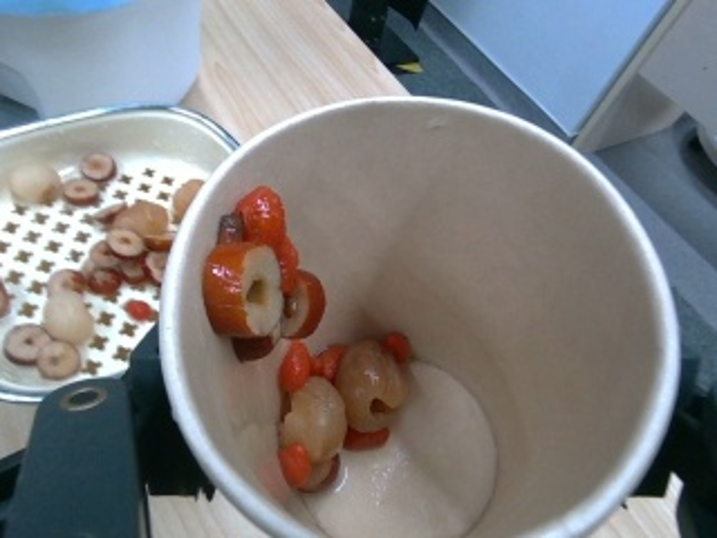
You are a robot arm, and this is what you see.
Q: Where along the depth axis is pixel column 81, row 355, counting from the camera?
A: 19.6 centimeters
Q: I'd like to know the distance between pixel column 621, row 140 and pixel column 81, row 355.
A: 186.0 centimeters
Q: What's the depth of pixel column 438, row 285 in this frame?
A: 14.2 centimeters
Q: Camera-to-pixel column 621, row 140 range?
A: 167.9 centimeters
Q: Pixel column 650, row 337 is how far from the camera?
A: 7.2 centimeters
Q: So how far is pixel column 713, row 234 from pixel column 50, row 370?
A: 180.8 centimeters
